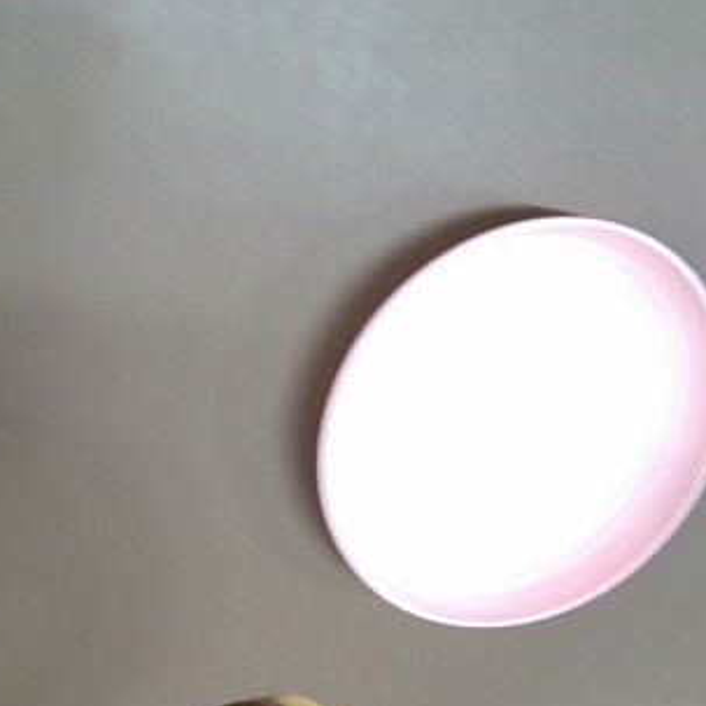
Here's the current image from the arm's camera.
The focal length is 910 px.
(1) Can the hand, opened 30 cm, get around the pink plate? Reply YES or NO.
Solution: YES
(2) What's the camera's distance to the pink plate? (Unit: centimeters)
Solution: 41.2 cm
